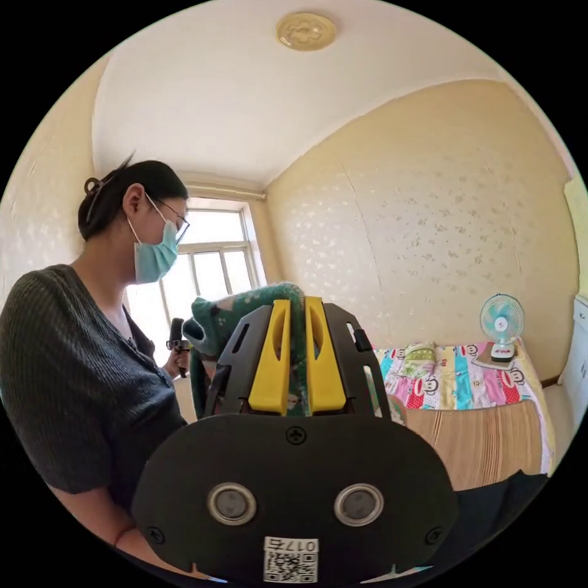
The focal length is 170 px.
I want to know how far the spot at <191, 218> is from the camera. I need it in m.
2.102
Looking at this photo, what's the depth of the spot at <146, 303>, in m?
1.615
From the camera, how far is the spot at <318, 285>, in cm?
216.6
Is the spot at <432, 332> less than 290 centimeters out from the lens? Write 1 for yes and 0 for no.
1
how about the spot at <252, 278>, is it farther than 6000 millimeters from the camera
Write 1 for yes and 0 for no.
0
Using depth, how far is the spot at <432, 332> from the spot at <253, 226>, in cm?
254.8
